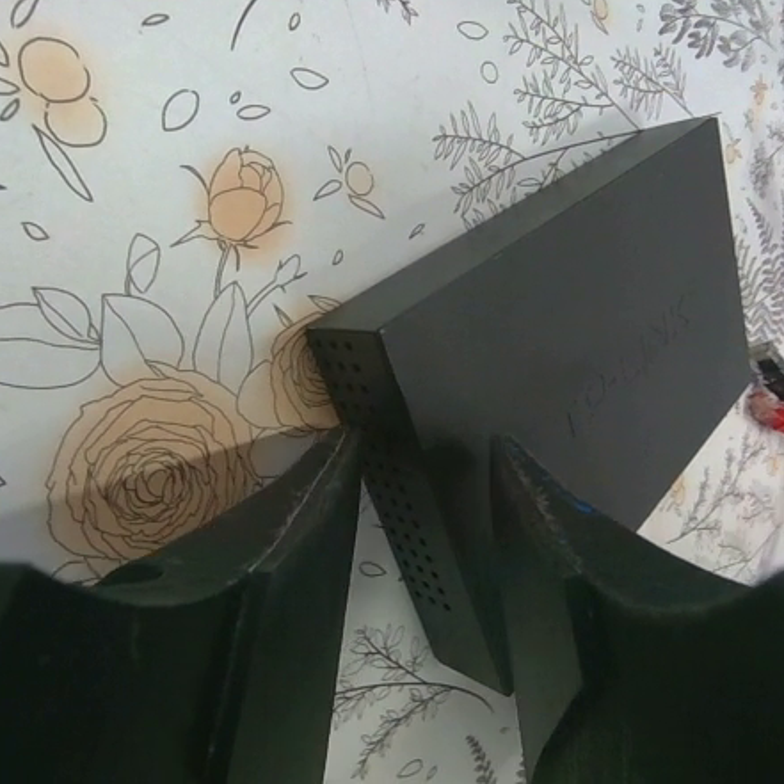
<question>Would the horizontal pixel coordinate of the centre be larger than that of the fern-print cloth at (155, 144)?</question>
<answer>yes</answer>
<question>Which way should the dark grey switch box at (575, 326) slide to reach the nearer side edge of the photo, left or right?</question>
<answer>right</answer>
